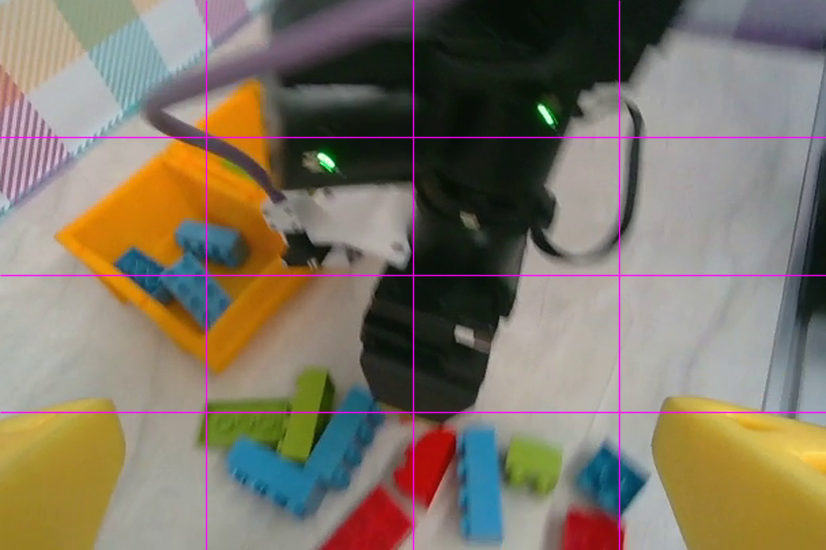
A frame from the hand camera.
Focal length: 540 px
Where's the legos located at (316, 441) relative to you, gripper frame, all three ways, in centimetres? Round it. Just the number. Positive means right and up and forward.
-4, -21, 19
